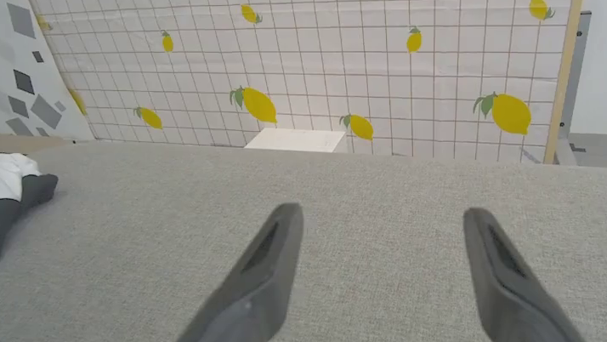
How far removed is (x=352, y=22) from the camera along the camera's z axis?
2.873ft

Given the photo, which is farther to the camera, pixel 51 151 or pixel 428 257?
pixel 51 151

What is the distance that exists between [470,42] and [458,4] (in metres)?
0.075

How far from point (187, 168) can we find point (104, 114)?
938 millimetres

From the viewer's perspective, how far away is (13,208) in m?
0.413

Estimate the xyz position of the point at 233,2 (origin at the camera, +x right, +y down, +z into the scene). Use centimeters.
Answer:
(-15.0, -36.8, 96.0)

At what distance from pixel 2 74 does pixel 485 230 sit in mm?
1596

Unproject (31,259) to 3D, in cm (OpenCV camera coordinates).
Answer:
(-22.1, 7.3, 37.4)

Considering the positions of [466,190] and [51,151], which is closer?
[466,190]

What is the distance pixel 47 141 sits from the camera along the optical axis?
1.452 m

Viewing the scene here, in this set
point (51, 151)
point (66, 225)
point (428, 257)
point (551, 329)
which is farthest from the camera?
point (51, 151)

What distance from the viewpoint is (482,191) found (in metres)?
0.352

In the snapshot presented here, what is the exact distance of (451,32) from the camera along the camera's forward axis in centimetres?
80.5

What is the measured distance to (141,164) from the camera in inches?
20.23

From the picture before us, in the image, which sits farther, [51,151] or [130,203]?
[51,151]

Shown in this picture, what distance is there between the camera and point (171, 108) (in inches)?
46.96

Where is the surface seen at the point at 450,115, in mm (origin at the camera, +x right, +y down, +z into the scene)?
(322, -122, 889)

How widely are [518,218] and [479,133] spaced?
2.043 ft

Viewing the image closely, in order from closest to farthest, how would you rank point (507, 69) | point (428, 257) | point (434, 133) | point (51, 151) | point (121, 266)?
point (428, 257) < point (121, 266) < point (51, 151) < point (507, 69) < point (434, 133)

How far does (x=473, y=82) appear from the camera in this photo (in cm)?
83.3

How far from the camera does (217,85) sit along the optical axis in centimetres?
109.3

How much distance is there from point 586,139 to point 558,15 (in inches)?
16.31

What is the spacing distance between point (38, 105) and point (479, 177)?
55.13 inches
